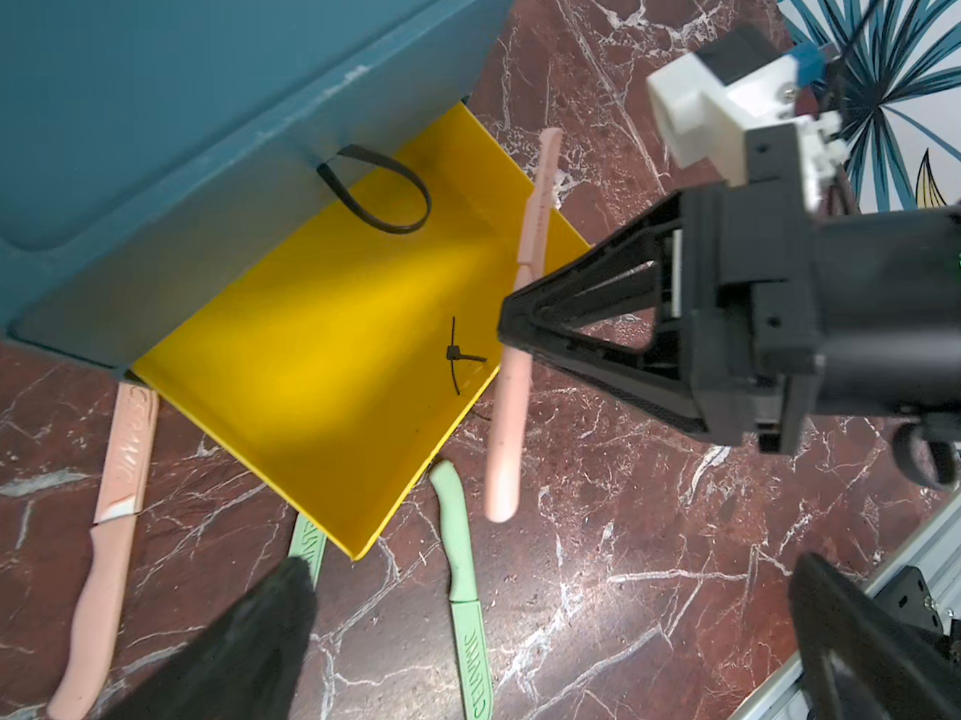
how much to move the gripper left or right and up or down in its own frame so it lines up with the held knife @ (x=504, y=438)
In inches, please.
0.6 inches left; 1.3 inches down

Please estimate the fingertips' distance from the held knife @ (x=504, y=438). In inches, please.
roughly 3.2 inches

